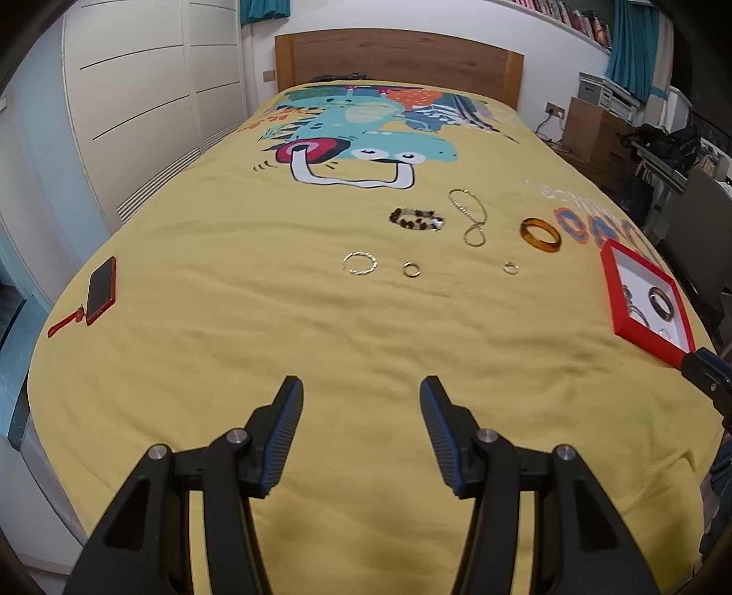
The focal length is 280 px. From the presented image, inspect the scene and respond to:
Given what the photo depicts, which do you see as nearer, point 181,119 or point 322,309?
point 322,309

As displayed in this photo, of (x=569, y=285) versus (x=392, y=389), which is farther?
(x=569, y=285)

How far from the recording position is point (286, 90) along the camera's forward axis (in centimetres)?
116.5

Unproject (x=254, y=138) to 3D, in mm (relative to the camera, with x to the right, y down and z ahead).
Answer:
(-348, -547, 735)

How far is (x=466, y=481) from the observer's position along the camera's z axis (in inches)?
2.46

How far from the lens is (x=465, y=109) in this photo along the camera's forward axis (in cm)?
103.9

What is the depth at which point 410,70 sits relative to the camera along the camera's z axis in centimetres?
122.9

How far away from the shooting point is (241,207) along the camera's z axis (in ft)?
1.44

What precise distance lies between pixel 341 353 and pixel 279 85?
1906 millimetres

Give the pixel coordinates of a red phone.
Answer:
(102, 291)

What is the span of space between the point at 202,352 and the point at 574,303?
17.76 inches

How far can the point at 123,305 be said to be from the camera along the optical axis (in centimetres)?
30.9

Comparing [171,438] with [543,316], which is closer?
[171,438]

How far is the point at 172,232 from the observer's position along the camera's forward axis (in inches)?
16.23

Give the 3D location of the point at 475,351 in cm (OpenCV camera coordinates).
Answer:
(11.0, 4.2, 25.8)

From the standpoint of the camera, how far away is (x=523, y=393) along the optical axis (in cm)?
22.5

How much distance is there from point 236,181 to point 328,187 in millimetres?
226

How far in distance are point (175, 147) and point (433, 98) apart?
4.114ft
